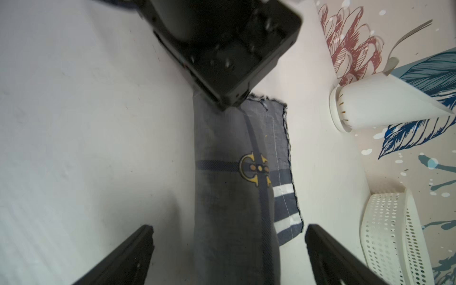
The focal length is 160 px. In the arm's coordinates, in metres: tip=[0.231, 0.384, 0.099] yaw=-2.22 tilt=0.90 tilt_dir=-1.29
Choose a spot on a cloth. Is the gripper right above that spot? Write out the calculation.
Cloth: pixel (227, 223)
Where the gripper would land: (179, 211)
Offset right in the image ≈ 0.015 m
Offset up in the image ≈ 0.000 m
Image right, in the arm's axes = (cos(yaw), sin(yaw)) = (cos(-2.22), sin(-2.22)) = (-0.605, -0.797)
Image up, in the arm's axes = (-sin(yaw), cos(yaw)) = (0.797, -0.605)
Move = offset right · image right + offset up · image up = 0.015 · (-0.605, -0.797) + 0.000 · (0.797, -0.605) = (-0.009, -0.012) m
Goal = tip + move = (0.231, 0.384) + (-0.009, -0.012) = (0.222, 0.372) m
Distance to move = √((-0.009)² + (-0.012)²) = 0.015 m
Lined up (within 0.02 m)? 0.015 < 0.02, so yes
